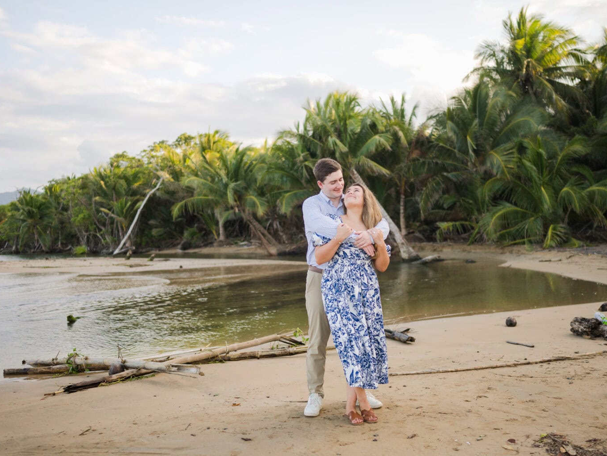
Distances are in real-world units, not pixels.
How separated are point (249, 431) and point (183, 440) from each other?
1.34 feet

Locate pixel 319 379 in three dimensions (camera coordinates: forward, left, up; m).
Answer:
(3.36, -0.12, -1.08)

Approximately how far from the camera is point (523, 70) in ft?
73.2

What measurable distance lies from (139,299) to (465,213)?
15.6 metres

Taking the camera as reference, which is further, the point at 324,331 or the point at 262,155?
the point at 262,155

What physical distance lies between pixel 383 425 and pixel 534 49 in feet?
78.9

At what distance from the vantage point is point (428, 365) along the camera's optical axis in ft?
15.0

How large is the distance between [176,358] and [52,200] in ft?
145

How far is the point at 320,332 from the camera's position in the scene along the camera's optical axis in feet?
10.9

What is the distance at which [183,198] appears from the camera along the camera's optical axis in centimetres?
3564

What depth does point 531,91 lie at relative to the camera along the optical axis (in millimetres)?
22620

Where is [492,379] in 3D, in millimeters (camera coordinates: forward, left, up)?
(3856, -1563, -1255)

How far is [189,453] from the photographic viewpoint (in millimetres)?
2756

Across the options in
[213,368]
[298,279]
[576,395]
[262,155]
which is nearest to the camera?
[576,395]

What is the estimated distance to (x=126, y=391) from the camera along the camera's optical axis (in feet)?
13.9

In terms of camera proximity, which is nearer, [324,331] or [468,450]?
[468,450]

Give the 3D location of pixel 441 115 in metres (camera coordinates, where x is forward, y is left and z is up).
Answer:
(22.03, -6.53, 5.32)

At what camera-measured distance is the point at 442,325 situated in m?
6.97

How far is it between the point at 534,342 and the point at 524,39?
70.4ft

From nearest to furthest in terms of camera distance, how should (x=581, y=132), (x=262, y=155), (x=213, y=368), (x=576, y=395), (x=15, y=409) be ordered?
(x=576, y=395) < (x=15, y=409) < (x=213, y=368) < (x=581, y=132) < (x=262, y=155)

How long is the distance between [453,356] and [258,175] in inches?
900

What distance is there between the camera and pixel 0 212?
54271 mm

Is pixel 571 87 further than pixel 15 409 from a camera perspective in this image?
Yes
